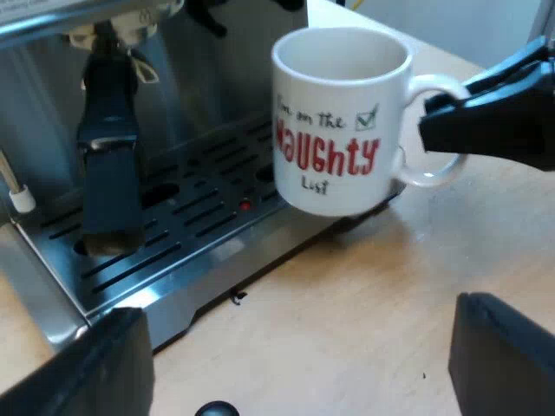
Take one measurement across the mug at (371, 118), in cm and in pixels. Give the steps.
Actual size: about 11.1 cm
Endpoints: (370, 29), (372, 207)
Size in the image = sqrt((372 - 370)^2 + (207 - 29)^2) = 178 px
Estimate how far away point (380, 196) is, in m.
0.34
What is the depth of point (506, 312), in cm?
10.4
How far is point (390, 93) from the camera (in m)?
0.28
